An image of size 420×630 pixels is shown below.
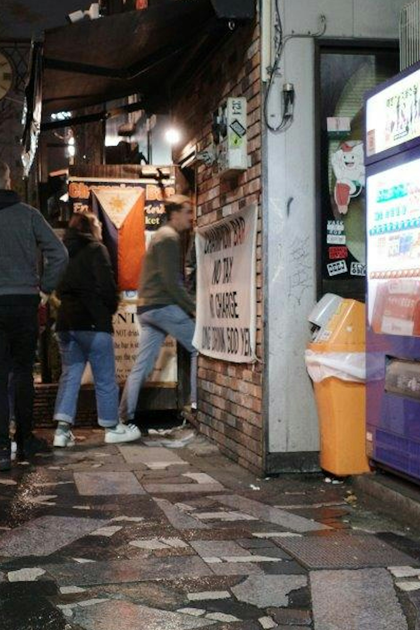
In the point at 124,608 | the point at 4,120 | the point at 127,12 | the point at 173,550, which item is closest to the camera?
the point at 124,608

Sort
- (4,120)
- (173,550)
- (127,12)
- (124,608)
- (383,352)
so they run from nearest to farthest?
1. (124,608)
2. (173,550)
3. (383,352)
4. (127,12)
5. (4,120)

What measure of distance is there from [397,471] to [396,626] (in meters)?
2.34

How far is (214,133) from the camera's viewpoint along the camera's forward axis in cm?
815

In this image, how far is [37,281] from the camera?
25.5 feet

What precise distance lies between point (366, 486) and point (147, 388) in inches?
169

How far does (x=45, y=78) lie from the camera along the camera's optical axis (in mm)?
9382

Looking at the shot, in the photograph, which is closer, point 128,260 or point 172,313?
point 172,313

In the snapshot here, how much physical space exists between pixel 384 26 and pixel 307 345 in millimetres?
2489

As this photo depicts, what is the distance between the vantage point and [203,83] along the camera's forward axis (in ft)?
31.5

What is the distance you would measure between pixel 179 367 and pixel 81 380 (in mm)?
1674

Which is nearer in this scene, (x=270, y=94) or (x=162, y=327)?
(x=270, y=94)

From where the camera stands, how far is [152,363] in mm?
9693

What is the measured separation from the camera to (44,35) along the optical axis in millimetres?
8598

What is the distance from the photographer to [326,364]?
22.4 feet

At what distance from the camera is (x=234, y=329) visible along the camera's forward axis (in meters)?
8.09

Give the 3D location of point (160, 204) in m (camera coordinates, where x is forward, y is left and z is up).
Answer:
(11.27, 0.58, 1.29)

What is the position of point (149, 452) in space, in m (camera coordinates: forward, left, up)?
(8.68, 0.54, -1.24)

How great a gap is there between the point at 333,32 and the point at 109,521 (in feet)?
13.1

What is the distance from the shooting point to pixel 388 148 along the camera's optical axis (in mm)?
6290

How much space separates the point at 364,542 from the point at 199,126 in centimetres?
563

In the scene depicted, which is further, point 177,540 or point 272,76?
point 272,76

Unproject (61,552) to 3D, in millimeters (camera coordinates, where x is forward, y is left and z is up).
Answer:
(5068, 783, -1253)
